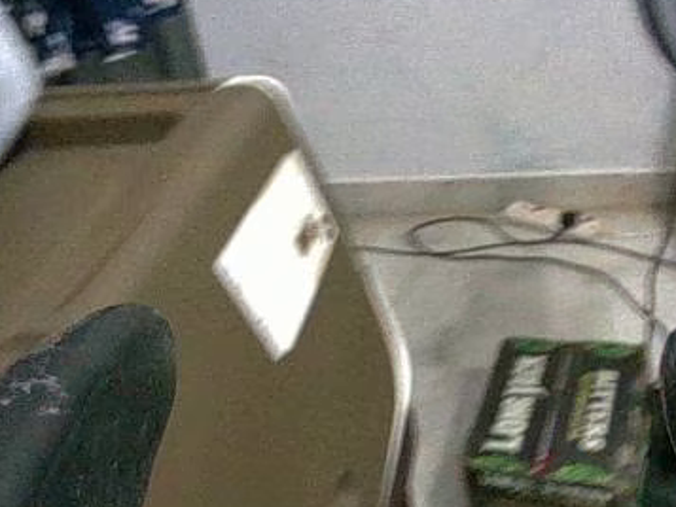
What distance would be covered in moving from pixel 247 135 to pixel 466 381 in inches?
32.68

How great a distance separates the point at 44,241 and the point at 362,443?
168 millimetres

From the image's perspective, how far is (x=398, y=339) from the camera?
0.44 m

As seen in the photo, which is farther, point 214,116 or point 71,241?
point 214,116

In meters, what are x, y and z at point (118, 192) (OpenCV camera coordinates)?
(-0.087, -0.024, 0.312)

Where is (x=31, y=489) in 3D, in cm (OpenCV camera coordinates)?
(-2.4, 1.9, 6.1)

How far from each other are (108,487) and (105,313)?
0.068 feet

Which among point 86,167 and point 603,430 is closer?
point 86,167

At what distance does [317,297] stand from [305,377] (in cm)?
4.1

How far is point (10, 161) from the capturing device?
13.99 inches

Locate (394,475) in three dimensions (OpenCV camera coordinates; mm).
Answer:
(29, 116, 394)

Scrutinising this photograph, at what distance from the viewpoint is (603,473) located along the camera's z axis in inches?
30.82

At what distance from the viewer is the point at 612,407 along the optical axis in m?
0.84

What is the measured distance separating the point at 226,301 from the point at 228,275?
0.037 ft

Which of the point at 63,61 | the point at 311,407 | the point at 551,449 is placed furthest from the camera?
the point at 63,61

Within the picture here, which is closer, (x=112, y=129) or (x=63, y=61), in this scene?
(x=112, y=129)

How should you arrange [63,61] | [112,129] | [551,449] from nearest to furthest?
[112,129]
[551,449]
[63,61]

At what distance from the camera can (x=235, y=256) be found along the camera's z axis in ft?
0.96

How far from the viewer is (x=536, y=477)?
80.2cm

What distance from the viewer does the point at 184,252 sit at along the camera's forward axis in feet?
0.87

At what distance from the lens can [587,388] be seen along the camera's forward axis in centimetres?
87.5

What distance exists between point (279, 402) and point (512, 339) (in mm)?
714

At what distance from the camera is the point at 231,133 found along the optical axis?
323mm
